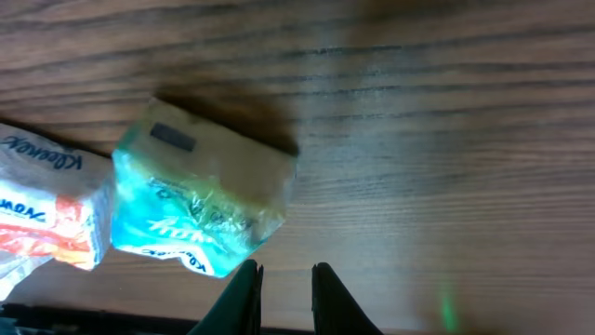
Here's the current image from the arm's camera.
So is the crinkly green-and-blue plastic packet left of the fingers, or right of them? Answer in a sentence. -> Aligning the TCP with the crinkly green-and-blue plastic packet requires a shift to the left.
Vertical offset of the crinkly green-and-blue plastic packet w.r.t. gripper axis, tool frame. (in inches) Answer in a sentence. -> In the wrist camera image, the vertical offset of the crinkly green-and-blue plastic packet from the gripper's pointing line is 1.3in up.
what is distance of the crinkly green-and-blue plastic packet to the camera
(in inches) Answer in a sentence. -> The camera sees the crinkly green-and-blue plastic packet at a depth of 3.4in.
